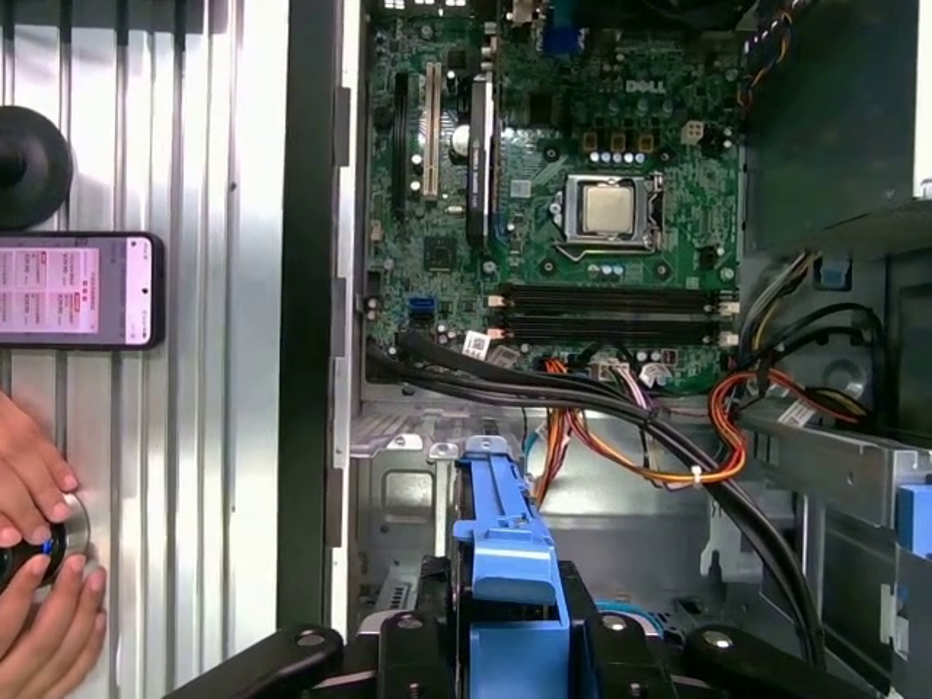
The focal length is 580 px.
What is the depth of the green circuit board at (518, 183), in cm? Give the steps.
Actual size ≈ 24.4 cm
Opposite edges: (368, 181), (740, 187)
Size in the image = √((740 − 368)² + (187 − 181)²) = 372 px
Depth = focal length × actual size / size in the image = 580 × 24.4 / 372 = 38.0 cm
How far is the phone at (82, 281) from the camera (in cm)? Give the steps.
Actual size ≈ 7.7 cm
Opposite edges: (82, 233), (82, 348)
Size in the image = 348 − 233 = 115 px
Depth = focal length × actual size / size in the image = 580 × 7.7 / 115 = 38.8 cm
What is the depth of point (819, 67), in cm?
30.7
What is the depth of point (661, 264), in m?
0.377
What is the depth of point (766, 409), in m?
0.354
